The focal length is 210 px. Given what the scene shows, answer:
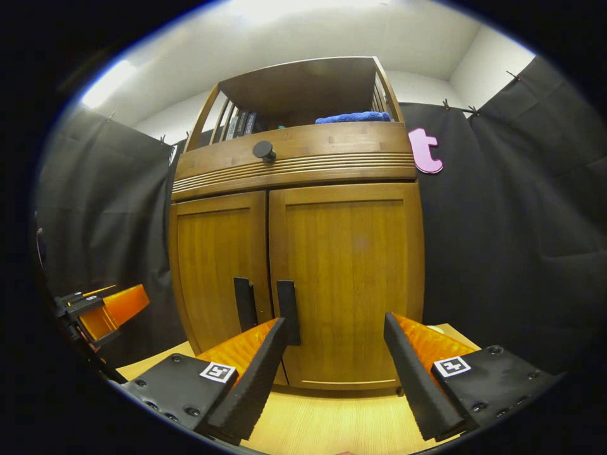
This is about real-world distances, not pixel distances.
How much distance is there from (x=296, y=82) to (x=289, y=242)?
686 millimetres

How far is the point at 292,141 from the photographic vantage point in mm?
405

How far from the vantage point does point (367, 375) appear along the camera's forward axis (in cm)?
32.0

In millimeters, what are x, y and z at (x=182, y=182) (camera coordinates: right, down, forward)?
(-321, -133, 451)

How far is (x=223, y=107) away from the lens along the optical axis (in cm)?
65.0

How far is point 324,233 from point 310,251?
1.76 inches

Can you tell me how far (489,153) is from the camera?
2.280 feet

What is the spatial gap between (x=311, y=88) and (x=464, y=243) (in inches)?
41.10

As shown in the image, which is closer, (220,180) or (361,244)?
(361,244)

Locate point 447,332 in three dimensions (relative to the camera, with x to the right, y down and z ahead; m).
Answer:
(0.646, 0.559, 0.637)

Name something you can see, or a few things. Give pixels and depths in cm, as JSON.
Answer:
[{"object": "round knob", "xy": [263, 149], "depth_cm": 36.8}]

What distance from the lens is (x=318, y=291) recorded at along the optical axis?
1.173 ft

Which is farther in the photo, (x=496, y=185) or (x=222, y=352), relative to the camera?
(x=496, y=185)

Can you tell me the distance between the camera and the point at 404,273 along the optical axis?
0.318 metres

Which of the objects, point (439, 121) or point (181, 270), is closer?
point (181, 270)

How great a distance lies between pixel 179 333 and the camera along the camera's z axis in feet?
2.892

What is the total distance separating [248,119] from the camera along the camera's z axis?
2.194 ft

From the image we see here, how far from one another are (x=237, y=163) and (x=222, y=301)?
357 mm
